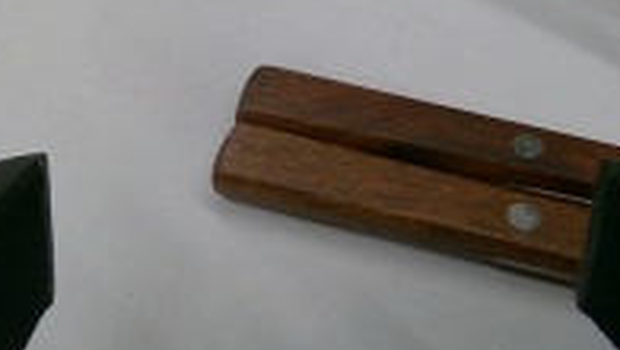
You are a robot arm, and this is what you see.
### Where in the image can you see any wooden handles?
(399, 163)

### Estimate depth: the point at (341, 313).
13.3 cm.

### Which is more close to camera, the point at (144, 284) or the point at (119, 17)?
The point at (144, 284).

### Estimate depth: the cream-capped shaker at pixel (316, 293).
No cream-capped shaker in this image.

